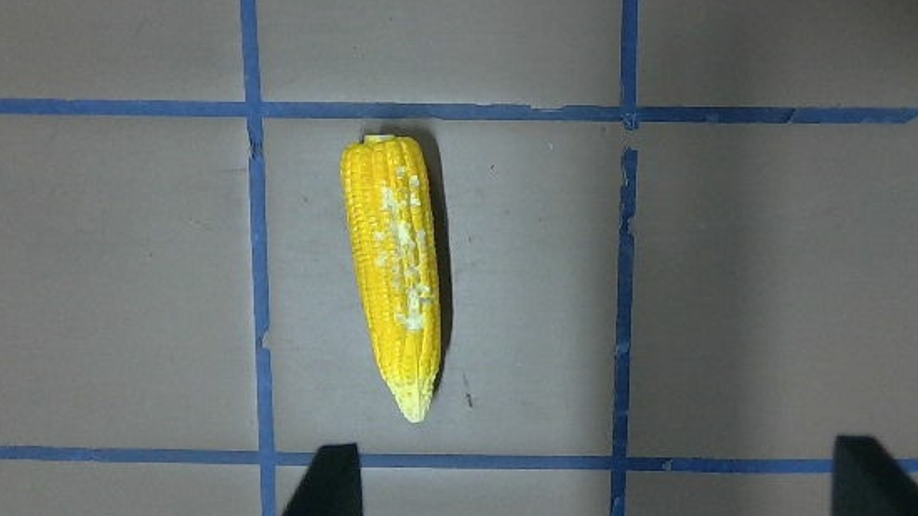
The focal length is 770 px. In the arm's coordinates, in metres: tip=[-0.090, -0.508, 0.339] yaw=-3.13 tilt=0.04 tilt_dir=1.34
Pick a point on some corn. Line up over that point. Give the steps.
Corn: at (383, 169)
Spot straight below the gripper: (555, 193)
Offset right in the image: about -0.104 m
Offset up in the image: about 0.020 m
Image right, in the arm's axes = (cos(yaw), sin(yaw)) = (cos(-3.13), sin(-3.13)) = (-1.000, -0.012)
Image up, in the arm's axes = (-sin(yaw), cos(yaw)) = (0.012, -1.000)
Move = offset right * image right + offset up * image up = -0.104 * (-1.000, -0.012) + 0.020 * (0.012, -1.000) = (0.104, -0.019) m
Goal = tip + move = (-0.090, -0.508) + (0.104, -0.019) = (0.014, -0.527) m
Length of the move = sqrt(0.104^2 + (-0.019)^2) = 0.106 m
Lined up already (within 0.02 m)? 0.106 >= 0.02, so no
